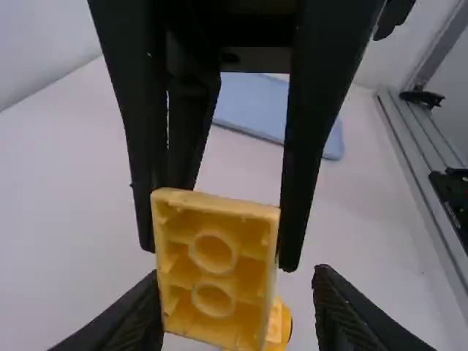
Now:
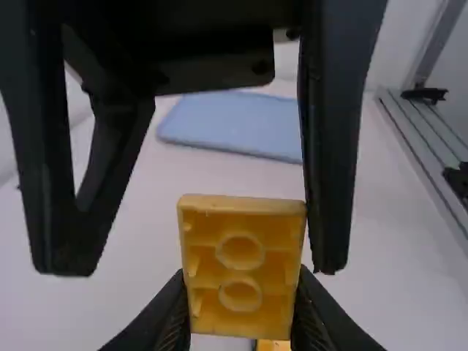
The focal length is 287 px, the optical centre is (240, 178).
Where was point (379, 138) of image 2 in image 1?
[372, 135]
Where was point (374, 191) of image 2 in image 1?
[361, 186]
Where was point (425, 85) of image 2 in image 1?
[423, 89]
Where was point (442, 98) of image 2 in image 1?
[438, 104]
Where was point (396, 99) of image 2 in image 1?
[394, 99]
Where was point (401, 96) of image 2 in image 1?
[400, 96]
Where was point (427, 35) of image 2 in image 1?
[434, 38]
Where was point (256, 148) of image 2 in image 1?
[250, 128]
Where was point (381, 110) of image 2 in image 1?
[378, 108]
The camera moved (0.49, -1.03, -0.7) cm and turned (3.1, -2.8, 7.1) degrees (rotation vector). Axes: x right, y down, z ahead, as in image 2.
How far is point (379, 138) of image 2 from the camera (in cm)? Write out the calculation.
Same point in image 1: (372, 135)
Lens distortion: small
Corrected for the turn = (372, 135) rotated by (-3.1, 2.8, -7.1) degrees = (383, 133)
Parallax in y = 133 - 138 = -5 px, too small to triangulate
Depth by eye ≈ 64.0 cm
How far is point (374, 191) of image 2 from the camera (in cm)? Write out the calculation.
Same point in image 1: (361, 186)
Lens distortion: small
Corrected for the turn = (361, 186) rotated by (-3.1, 2.8, -7.1) degrees = (379, 186)
Parallax in x = 379 - 374 = 5 px, too small to triangulate
Depth by eye ≈ 48.5 cm
